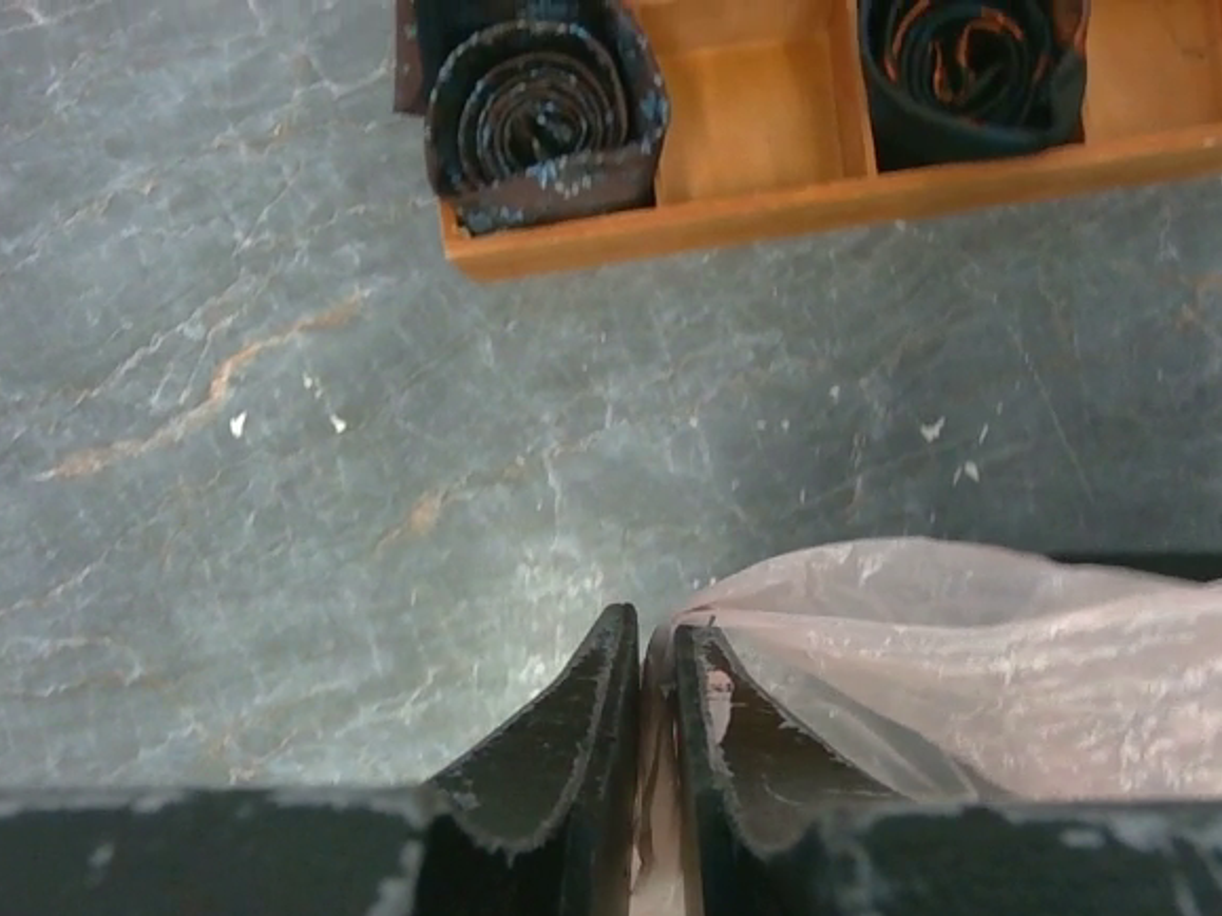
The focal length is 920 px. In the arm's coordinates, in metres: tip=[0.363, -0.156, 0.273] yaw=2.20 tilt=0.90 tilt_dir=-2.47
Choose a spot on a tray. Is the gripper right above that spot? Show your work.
Tray: at (1201, 64)
Spot straight below the gripper: (693, 559)
Error right in the picture ≈ 0.221 m
Error up in the picture ≈ 0.212 m
Picture right, in the arm's axes = (cos(yaw), sin(yaw)) = (cos(2.20), sin(2.20)) = (-0.589, 0.808)
Picture up, in the arm's axes = (-sin(yaw), cos(yaw)) = (-0.808, -0.589)
Move = error right × picture right + error up × picture up = 0.221 × (-0.589, 0.808) + 0.212 × (-0.808, -0.589) = (-0.301, 0.054) m
Goal = tip + move = (0.363, -0.156) + (-0.301, 0.054) = (0.062, -0.102) m
Distance to move = √((-0.301)² + 0.054²) = 0.306 m
Lined up (within 0.02 m)? 0.306 ≥ 0.02, so no
